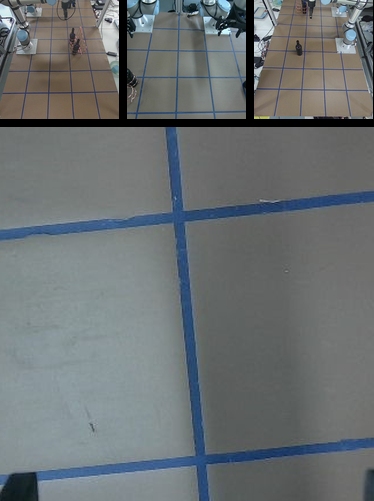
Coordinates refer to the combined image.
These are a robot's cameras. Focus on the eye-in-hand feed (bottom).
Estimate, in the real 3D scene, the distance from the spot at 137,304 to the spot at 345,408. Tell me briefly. Around 22.6 centimeters, point to point.
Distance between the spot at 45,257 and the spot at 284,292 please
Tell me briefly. Somewhere around 22.8 centimeters.
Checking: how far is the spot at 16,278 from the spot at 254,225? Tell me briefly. 22.9 centimeters or so.
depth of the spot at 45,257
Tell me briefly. Around 49.2 centimeters.
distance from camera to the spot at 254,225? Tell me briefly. 49.7 centimeters from the camera.
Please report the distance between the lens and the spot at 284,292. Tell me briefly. I'd estimate 50.9 centimeters.
